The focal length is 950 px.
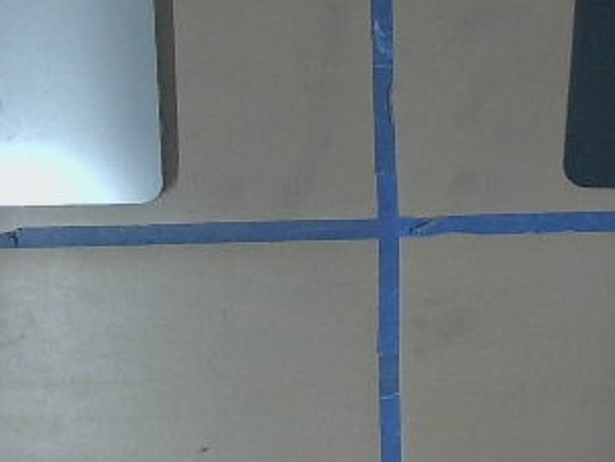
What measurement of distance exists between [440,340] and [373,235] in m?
0.06

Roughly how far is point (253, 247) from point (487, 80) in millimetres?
137

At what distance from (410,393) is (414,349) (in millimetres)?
23

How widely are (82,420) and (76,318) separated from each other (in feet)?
0.17

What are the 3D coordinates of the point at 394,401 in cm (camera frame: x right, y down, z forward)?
(4.3, 8.5, 47.0)

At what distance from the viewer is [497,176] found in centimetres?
45.2

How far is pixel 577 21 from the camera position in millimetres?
439

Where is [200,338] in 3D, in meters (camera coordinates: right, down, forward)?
(-0.053, 0.053, 0.468)

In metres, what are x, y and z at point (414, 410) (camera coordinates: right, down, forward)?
(0.053, 0.089, 0.470)

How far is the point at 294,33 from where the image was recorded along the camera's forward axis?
1.458 ft

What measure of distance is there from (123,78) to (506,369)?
0.23 metres

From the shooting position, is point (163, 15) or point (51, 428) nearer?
point (163, 15)

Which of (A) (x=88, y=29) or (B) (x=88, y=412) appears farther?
(B) (x=88, y=412)

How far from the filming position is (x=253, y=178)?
0.46 metres

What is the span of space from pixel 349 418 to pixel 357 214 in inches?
4.04

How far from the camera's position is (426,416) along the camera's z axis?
0.47 metres

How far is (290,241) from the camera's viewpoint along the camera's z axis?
0.46m

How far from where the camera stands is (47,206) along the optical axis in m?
0.46

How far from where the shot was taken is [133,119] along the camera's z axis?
446mm

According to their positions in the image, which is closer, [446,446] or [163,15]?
[163,15]

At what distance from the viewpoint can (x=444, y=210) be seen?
1.493 feet
